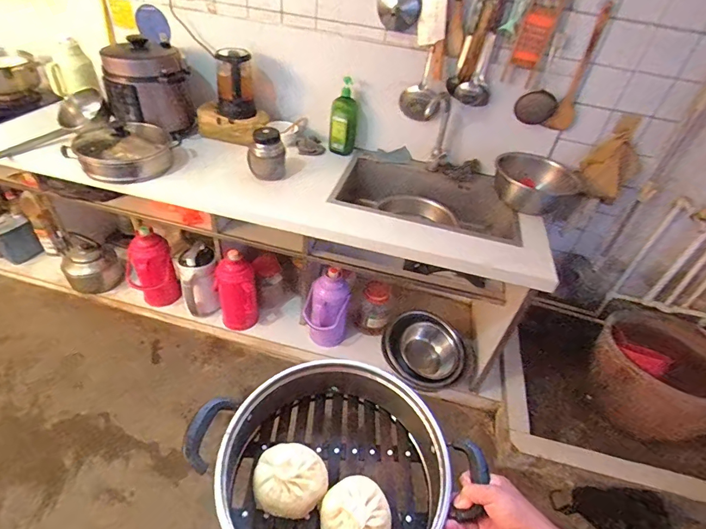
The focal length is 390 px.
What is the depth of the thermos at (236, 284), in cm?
158.0
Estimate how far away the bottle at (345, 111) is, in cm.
145.2
